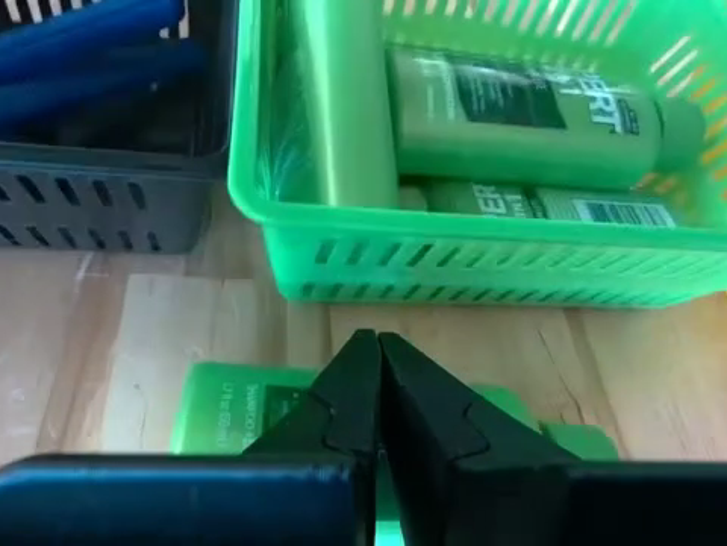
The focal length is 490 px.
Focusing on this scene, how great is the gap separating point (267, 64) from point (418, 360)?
76 millimetres

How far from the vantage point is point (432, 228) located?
9.6 cm

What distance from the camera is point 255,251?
148mm

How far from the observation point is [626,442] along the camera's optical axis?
5.74 inches

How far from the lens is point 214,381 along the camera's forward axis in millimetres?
102

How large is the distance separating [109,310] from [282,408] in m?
0.061

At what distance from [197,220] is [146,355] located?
4.0 centimetres

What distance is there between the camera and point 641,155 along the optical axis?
0.467 feet

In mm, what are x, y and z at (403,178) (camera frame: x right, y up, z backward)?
(11, 26, -137)

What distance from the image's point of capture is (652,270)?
132 millimetres

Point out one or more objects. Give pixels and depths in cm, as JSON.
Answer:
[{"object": "green basket", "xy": [479, 272], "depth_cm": 12.4}, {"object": "green bottle", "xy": [240, 410], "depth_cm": 9.9}]

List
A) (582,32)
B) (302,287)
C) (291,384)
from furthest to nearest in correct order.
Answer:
(582,32)
(302,287)
(291,384)

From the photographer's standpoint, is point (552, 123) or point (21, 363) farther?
point (552, 123)

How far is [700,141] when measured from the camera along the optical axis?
161mm

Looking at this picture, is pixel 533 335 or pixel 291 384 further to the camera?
pixel 533 335

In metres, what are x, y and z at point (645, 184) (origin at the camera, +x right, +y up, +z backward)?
(0.092, 0.029, -0.165)

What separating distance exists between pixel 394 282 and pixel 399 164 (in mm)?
32

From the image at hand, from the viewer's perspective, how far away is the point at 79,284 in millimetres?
129
